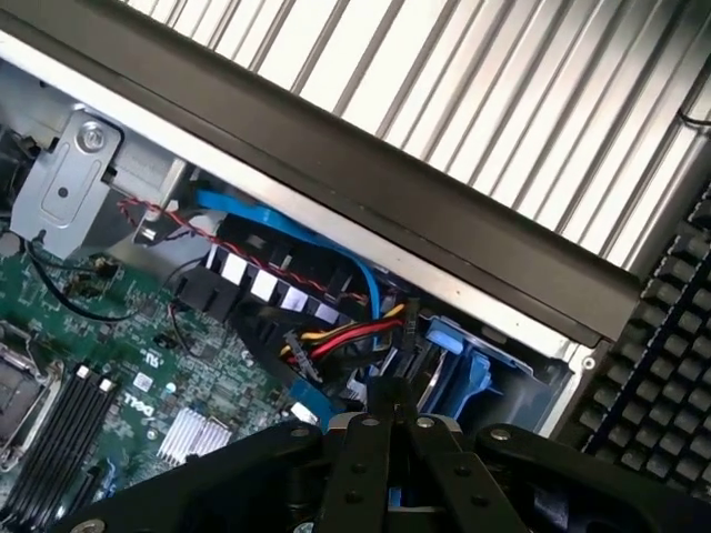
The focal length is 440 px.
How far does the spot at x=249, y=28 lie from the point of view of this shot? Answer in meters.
about 0.359 m
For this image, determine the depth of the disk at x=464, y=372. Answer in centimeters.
about 23.1 cm
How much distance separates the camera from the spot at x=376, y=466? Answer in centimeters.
about 8.7 cm
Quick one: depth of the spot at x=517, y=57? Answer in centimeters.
about 35.1 cm
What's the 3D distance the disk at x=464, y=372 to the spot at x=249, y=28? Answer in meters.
about 0.321 m
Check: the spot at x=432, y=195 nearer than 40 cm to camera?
yep
